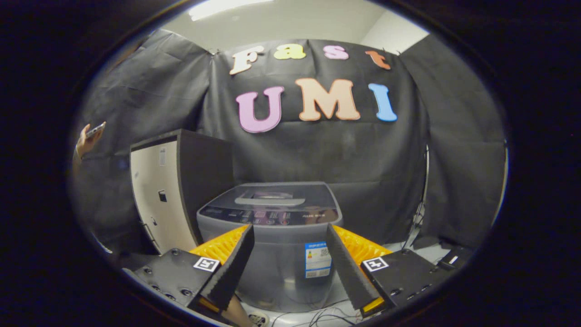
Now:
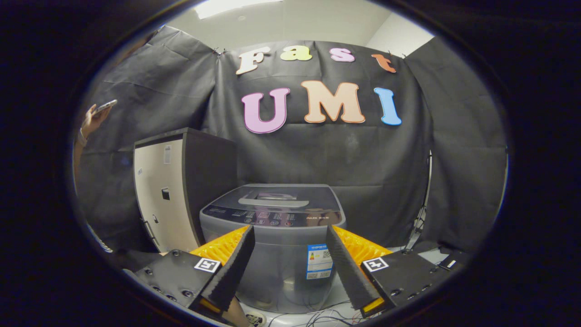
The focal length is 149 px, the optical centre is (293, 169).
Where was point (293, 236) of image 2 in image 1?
[291, 235]
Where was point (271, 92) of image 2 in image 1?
[265, 91]
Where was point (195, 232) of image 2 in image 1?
[193, 233]
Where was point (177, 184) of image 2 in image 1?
[173, 185]
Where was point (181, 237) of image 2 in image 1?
[180, 238]
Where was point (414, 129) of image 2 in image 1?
[410, 125]
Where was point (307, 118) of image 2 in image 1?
[301, 116]
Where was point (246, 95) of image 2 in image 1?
[240, 94]
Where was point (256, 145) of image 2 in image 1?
[252, 144]
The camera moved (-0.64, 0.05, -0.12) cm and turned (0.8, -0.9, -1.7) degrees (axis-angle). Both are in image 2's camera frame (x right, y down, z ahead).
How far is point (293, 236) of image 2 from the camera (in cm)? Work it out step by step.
In image 1: (291, 235)
Lens distortion: too large to triangulate
Estimated depth ≈ 26.7 cm
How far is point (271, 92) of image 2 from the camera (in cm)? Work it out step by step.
In image 1: (265, 91)
Lens distortion: too large to triangulate
Estimated depth ≈ 75.2 cm
